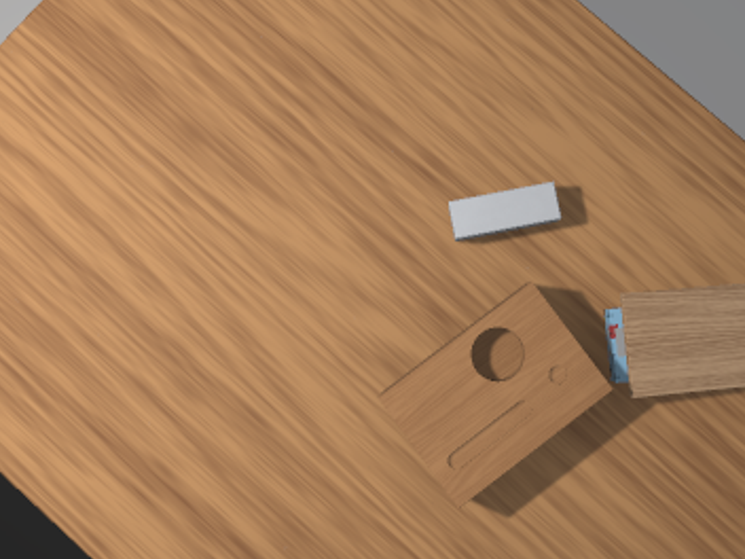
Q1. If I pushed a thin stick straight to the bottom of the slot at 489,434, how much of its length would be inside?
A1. 0.3 cm

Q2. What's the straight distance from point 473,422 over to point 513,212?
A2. 17.4 cm

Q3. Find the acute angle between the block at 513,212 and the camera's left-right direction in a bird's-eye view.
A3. 11 degrees

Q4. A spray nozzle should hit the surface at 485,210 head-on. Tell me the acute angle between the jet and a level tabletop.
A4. 90 degrees

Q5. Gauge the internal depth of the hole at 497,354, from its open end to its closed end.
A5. 2.3 cm

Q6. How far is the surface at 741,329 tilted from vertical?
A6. 82 degrees

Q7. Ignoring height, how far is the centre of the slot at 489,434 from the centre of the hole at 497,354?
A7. 6.3 cm

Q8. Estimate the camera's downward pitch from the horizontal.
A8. 86 degrees

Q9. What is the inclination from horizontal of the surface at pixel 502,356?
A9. 0 degrees

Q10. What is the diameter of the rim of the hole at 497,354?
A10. 4.3 cm

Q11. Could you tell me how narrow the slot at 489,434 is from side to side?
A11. 1.4 cm

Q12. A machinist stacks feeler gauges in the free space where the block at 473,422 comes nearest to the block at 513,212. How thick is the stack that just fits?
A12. 4.7 cm

